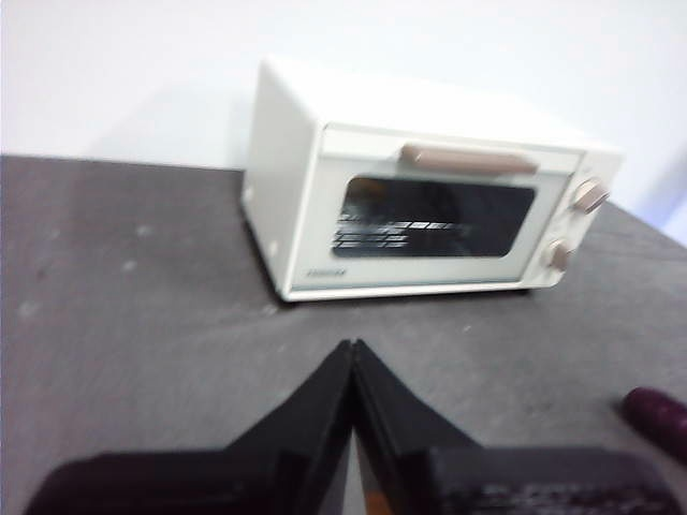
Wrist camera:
> distance from fingertips to the oven @ x=429, y=193? Give it in cm. Tell me briefly.
I'd put it at 36.1 centimeters.
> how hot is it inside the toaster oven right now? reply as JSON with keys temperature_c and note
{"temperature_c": null, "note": "can't tell the temperature from a photo"}
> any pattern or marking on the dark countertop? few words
scattered light speckles
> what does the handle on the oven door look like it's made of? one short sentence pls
It looks like it's made of wood, or something finished to look like wood.
